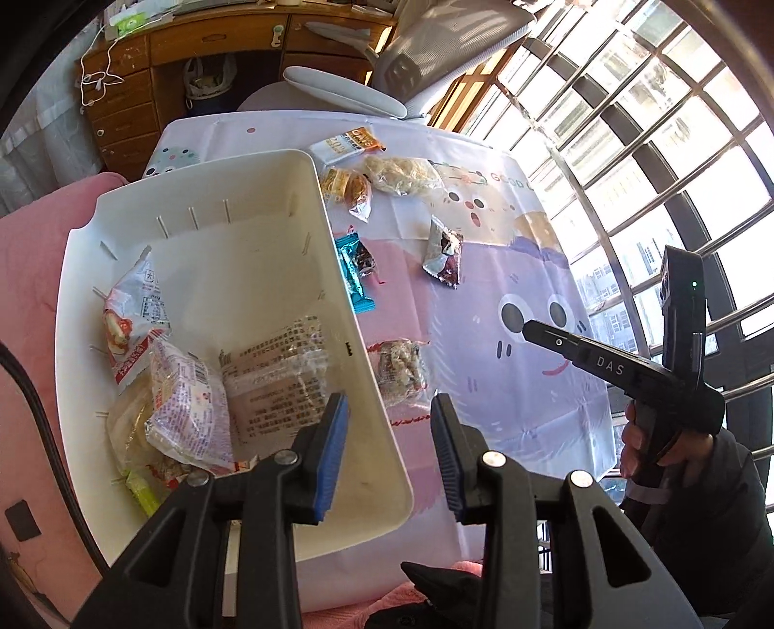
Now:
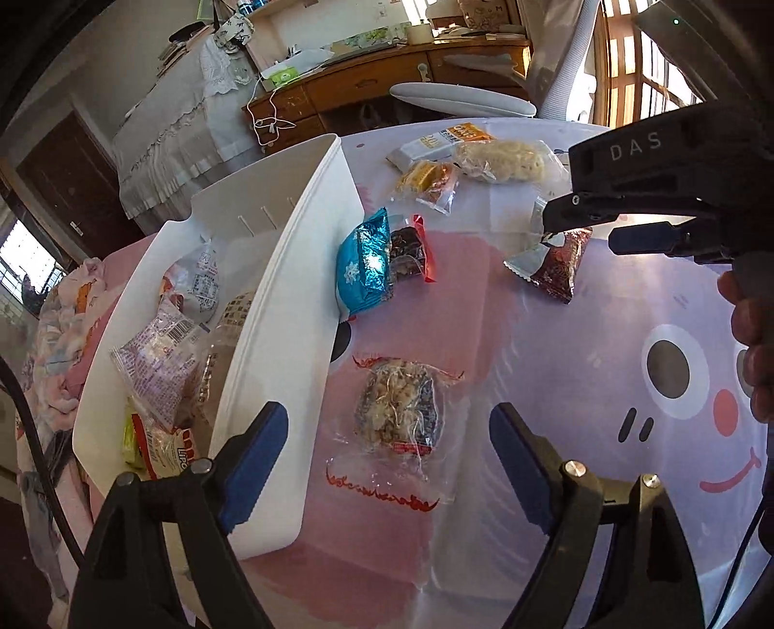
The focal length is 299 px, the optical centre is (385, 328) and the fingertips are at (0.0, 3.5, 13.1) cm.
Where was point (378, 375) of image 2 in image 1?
[391, 354]
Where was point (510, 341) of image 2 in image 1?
[433, 315]
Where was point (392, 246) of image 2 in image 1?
[358, 260]
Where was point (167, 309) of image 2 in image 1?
[176, 353]
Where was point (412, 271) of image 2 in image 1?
[365, 275]
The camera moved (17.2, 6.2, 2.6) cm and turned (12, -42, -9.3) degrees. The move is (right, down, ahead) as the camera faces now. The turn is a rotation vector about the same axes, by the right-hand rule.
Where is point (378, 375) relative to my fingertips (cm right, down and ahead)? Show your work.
Match in image 1: (391, 354)
Lens distortion: small
With the camera's turn undone = (391, 354) rotated by (-12, 42, 9.3) degrees = (659, 470)
Shift in x = 659 - 378 = 281 px
Pixels from centre = 659 - 385 = 274 px
Depth = (focal length × move right - pixels from centre × move ahead) / shift = (299 × 17.2 - 274 × 2.6) / 281 = (5142.8 - 712.4) / 281 = 4430.4 / 281 = 15.8 cm
Right of the camera = (x - centre x) × depth / focal length = (378 - 385) × 15.8 / 299 = -0.4 cm
Down from the camera = (y - centre y) × depth / focal length = (375 - 328) × 15.8 / 299 = 2.5 cm
From the fingertips = (right, down, depth) - fingertips = (-0.4, 2.5, 15.8) - (0.0, 3.5, 13.1) = (-0.4, -1.0, 2.7) cm
Between the fingers? no
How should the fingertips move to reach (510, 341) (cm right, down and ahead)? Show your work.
Match in image 1: (433, 315)
Lens distortion: small
With the camera's turn undone = (433, 315) rotated by (-12, 42, 9.3) degrees = (757, 432)
Shift in x = 757 - 510 = 247 px
Pixels from centre = 757 - 385 = 372 px
Depth = (focal length × move right - pixels from centre × move ahead) / shift = (299 × 17.2 - 372 × 2.6) / 247 = (5142.8 - 967.2) / 247 = 4175.6 / 247 = 16.9 cm
Right of the camera ≈ 7.5 cm
Down from the camera ≈ 0.8 cm
From the fingertips = (right, down, depth) - fingertips = (7.5, 0.8, 16.9) - (0.0, 3.5, 13.1) = (7.5, -2.7, 3.8) cm
Between the fingers? no
